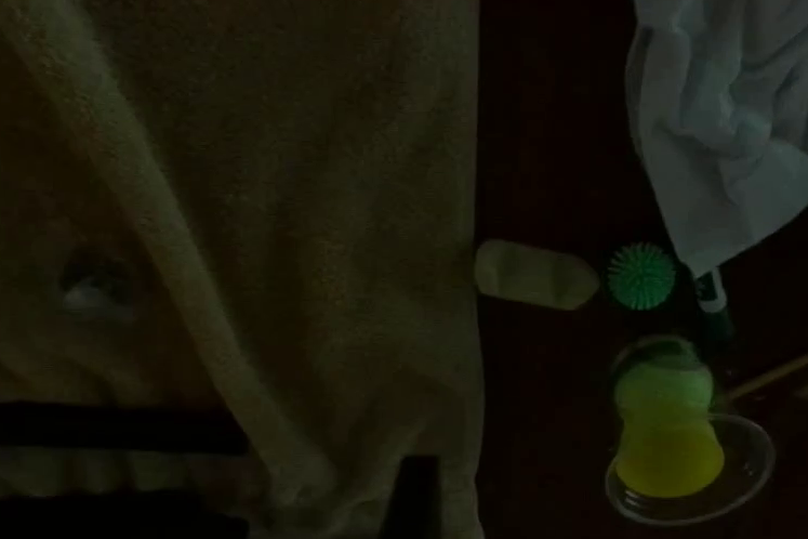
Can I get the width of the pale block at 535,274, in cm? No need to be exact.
3
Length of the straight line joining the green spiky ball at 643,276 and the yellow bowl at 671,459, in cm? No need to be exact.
11
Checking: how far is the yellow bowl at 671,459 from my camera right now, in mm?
452
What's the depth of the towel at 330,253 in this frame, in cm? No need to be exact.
43
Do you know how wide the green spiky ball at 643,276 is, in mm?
39
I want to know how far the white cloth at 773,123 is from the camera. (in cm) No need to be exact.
40
